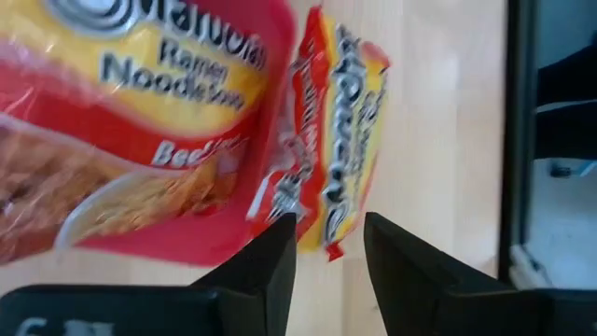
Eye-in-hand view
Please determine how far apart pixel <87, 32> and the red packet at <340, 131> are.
approximately 0.088m
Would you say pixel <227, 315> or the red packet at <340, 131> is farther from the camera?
the red packet at <340, 131>
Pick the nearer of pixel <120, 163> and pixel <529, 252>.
pixel <120, 163>
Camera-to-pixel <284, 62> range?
approximately 0.160m
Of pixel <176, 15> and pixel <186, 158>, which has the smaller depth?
pixel <176, 15>
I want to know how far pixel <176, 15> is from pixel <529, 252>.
approximately 0.305m
